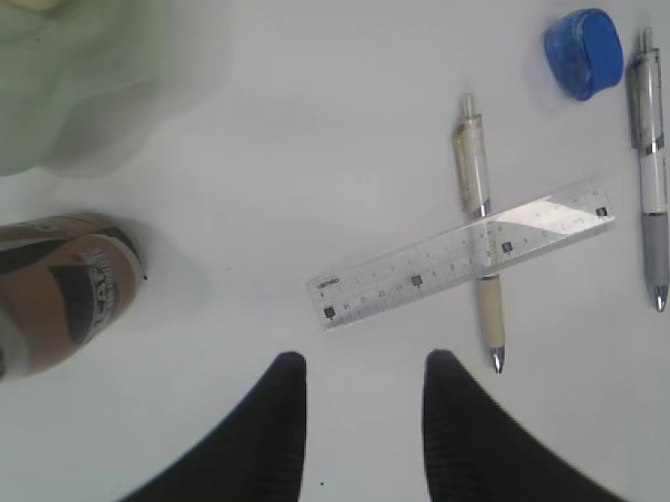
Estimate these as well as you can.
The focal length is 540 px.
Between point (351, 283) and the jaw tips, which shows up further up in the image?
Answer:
point (351, 283)
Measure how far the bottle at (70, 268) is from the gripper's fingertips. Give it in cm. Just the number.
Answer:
13.7
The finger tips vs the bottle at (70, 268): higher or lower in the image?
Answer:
lower
